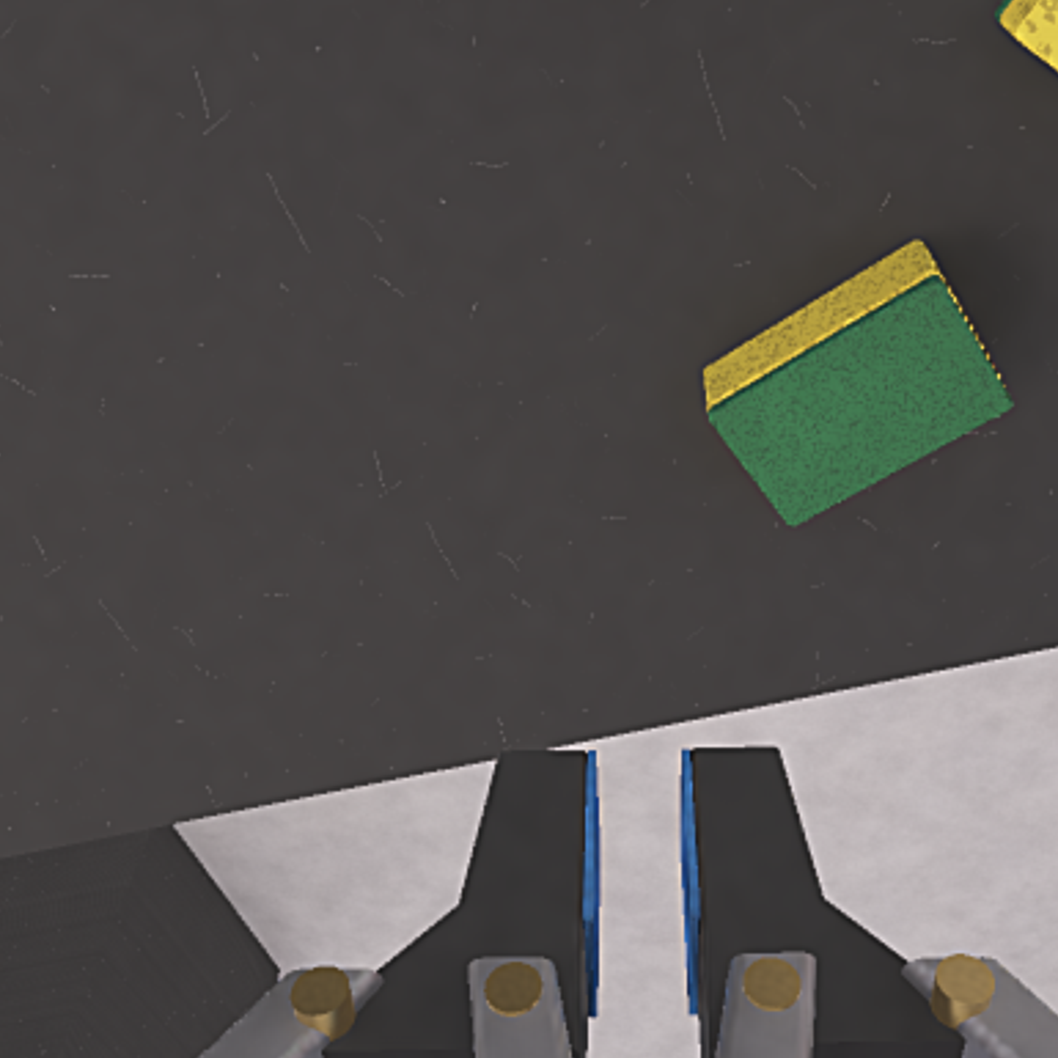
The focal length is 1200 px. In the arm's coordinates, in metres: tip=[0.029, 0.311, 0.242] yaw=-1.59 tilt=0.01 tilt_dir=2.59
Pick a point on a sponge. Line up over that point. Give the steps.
Sponge: pixel (853, 386)
Spot straight below the gripper: (631, 28)
Error right in the image ≈ 0.077 m
Error up in the image ≈ -0.112 m
Image right, in the arm's axes = (cos(yaw), sin(yaw)) = (cos(-1.59), sin(-1.59)) = (-0.019, -1.000)
Image up, in the arm's axes = (-sin(yaw), cos(yaw)) = (1.000, -0.019)
Move = error right · image right + error up · image up = 0.077 · (-0.019, -1.000) + (-0.112) · (1.000, -0.019) = (-0.113, -0.075) m
New position = tip + move = (0.029, 0.311) + (-0.113, -0.075) = (-0.084, 0.236) m
Length of the move = √((-0.113)² + (-0.075)²) = 0.136 m
Already lined up (within 0.02 m)? 0.136 ≥ 0.02, so no
